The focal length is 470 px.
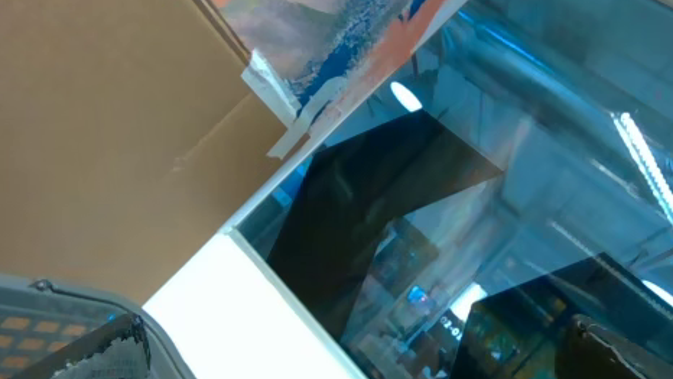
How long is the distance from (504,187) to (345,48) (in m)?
0.387

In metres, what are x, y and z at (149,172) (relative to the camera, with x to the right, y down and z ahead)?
(-0.263, -0.024, 0.668)

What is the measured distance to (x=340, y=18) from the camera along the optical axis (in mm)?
729

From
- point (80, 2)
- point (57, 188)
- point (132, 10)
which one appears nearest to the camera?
point (80, 2)

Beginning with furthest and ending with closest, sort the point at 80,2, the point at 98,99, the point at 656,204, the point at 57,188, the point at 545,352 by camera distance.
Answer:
the point at 656,204, the point at 545,352, the point at 57,188, the point at 98,99, the point at 80,2

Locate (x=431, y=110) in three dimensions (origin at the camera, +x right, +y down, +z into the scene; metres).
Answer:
(0.195, -0.162, 0.958)

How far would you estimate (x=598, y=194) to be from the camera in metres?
0.844

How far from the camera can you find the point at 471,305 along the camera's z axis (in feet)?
2.590

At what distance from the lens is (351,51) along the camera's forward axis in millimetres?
801

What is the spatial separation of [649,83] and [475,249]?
568mm

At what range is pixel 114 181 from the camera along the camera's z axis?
0.634 m

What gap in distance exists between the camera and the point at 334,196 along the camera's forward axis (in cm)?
91.4

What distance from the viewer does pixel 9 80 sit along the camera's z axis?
17.94 inches

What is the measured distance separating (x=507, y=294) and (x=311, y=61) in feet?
1.657

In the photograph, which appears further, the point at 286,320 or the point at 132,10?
the point at 286,320

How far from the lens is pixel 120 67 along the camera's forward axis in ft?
1.730

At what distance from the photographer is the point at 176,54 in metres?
0.568

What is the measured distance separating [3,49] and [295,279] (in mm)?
572

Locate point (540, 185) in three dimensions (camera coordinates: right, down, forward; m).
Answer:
(0.381, -0.007, 0.862)

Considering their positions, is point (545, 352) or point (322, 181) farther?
point (322, 181)

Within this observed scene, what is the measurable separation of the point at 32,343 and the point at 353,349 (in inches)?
18.73

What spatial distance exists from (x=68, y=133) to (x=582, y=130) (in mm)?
868

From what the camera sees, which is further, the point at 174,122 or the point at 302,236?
the point at 302,236
